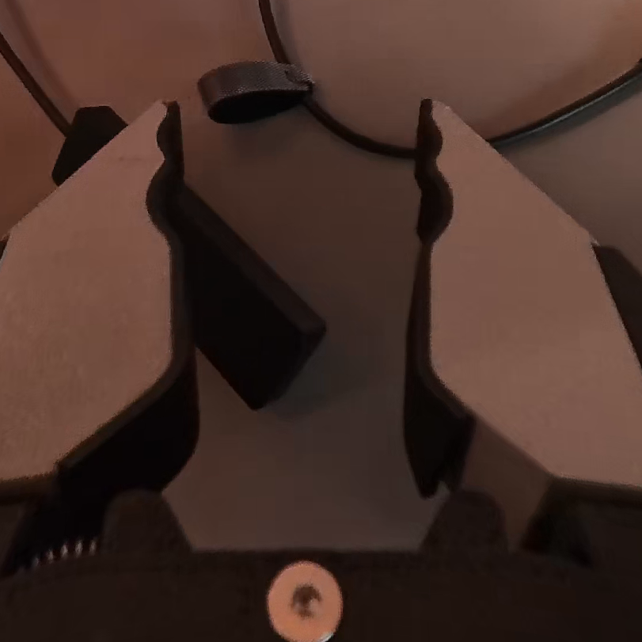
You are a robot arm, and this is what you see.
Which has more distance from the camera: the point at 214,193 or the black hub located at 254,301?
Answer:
The point at 214,193
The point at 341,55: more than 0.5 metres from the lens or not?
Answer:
No
